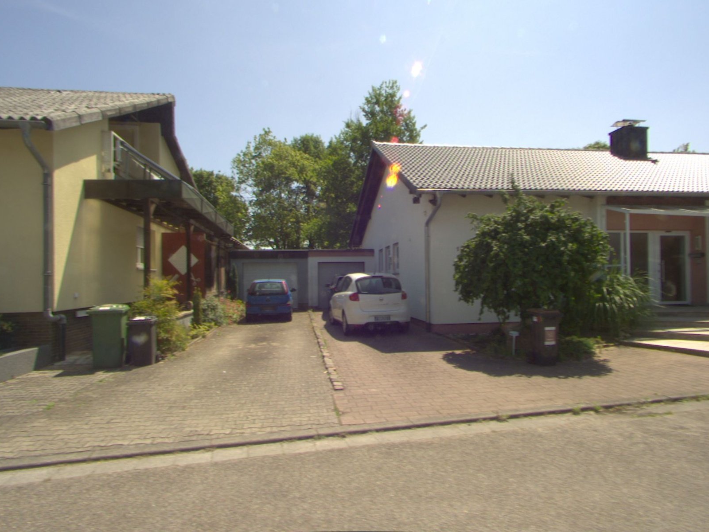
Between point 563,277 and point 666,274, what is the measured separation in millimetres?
7177

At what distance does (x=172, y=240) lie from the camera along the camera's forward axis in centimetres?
1452

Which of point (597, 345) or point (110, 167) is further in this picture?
point (110, 167)

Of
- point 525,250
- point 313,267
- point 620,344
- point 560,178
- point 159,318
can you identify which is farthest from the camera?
point 313,267

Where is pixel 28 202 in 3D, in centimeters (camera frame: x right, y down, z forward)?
(-595, -112, 802)

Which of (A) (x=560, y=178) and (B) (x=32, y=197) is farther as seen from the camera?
(A) (x=560, y=178)

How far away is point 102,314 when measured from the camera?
7.64m

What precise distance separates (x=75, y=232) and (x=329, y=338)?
234 inches

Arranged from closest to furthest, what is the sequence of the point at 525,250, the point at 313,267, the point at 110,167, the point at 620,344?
the point at 525,250 → the point at 620,344 → the point at 110,167 → the point at 313,267

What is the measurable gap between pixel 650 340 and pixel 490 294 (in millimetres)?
4086

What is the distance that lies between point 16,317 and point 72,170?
2.87 metres

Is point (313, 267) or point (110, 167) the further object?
point (313, 267)

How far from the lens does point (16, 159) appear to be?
8013mm

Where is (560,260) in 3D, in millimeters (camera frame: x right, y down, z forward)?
(3605, -87, 7568)

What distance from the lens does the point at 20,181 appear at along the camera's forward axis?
8015 millimetres

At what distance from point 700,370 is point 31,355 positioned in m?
11.1

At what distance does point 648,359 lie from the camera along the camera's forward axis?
7.80m

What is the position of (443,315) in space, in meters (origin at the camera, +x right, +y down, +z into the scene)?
(2.35, 1.27, 11.45)

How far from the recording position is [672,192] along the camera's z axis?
37.7ft

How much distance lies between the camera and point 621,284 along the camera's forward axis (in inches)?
396

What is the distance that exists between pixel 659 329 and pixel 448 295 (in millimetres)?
4801

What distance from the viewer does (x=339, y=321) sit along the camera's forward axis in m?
12.3

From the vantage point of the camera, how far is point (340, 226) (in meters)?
35.3
